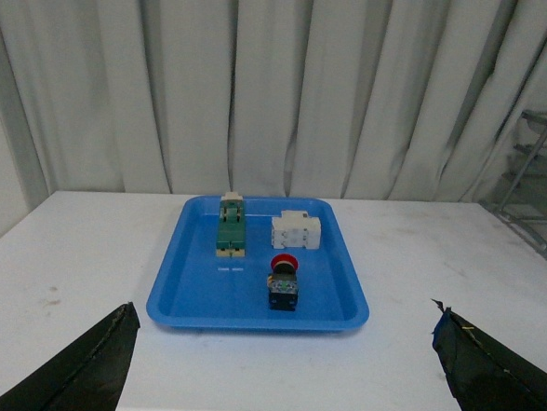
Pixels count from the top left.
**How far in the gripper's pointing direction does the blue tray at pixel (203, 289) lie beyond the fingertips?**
32.2cm.

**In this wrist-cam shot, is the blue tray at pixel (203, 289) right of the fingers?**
No.

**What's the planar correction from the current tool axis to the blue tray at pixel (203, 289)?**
7.1cm left and 25.6cm down.

